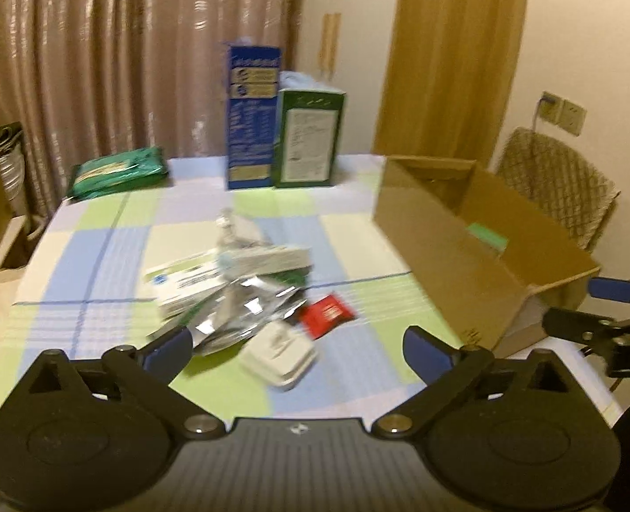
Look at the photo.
The distance between the lens and the red packet @ (x=328, y=316) is 0.38 metres.
As for the green bag @ (x=118, y=174) and the white plug adapter @ (x=279, y=356), the farther away is the green bag.
The range from the camera to the green carton @ (x=308, y=139) is 0.60 metres.
The estimated depth of the tall blue carton @ (x=253, y=117) from the camera is 0.54 metres.
